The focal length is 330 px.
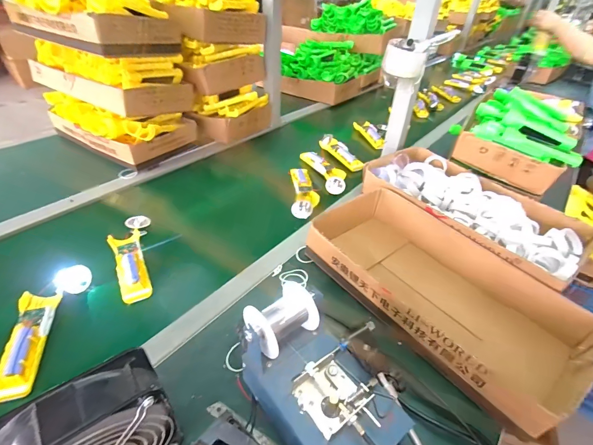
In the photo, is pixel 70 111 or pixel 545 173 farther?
pixel 70 111

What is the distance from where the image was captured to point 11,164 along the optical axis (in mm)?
1036

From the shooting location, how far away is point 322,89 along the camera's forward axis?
4.490ft

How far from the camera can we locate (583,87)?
200.9 cm

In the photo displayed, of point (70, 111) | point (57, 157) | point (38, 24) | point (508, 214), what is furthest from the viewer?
point (57, 157)

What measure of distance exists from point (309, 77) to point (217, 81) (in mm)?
587

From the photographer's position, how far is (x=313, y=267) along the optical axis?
0.61 meters

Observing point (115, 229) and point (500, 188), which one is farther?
point (115, 229)

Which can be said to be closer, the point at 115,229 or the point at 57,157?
the point at 115,229

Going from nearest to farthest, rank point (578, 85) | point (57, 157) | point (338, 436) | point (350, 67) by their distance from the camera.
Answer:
1. point (338, 436)
2. point (57, 157)
3. point (350, 67)
4. point (578, 85)

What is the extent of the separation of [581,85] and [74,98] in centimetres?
266.2

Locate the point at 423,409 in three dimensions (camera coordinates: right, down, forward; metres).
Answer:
(0.168, 0.247, 0.434)

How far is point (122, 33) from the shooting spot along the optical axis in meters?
0.72

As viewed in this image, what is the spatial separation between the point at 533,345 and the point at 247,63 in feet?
3.11

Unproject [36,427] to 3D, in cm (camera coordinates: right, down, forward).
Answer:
(-20.9, 16.5, 26.4)

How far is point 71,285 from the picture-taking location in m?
0.53

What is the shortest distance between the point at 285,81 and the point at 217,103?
1.845ft

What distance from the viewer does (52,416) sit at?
0.27m

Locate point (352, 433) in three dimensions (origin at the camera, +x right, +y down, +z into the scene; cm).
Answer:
(5.8, 22.2, 34.4)

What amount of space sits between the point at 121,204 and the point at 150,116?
239 mm

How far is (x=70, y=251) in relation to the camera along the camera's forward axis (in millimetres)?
787

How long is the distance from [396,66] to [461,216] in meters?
0.34

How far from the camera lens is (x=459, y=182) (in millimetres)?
757
